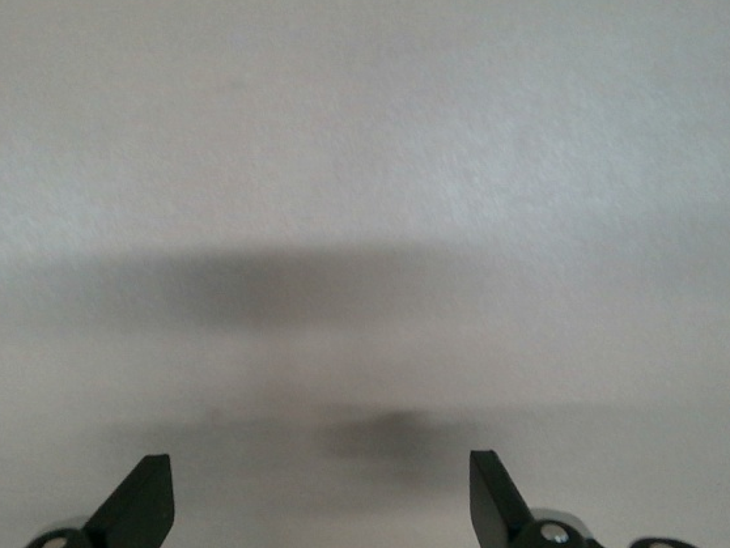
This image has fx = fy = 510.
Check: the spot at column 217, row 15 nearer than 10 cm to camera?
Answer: No.
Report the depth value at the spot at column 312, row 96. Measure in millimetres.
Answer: Roughly 179 mm from the viewpoint.
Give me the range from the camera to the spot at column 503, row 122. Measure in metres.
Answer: The depth is 0.175 m.
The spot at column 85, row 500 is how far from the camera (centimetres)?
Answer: It's roughly 20.0 cm from the lens.
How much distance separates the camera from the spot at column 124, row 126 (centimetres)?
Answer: About 18.4 cm from the camera.
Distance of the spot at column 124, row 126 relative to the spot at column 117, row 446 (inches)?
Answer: The distance is about 4.9 in.
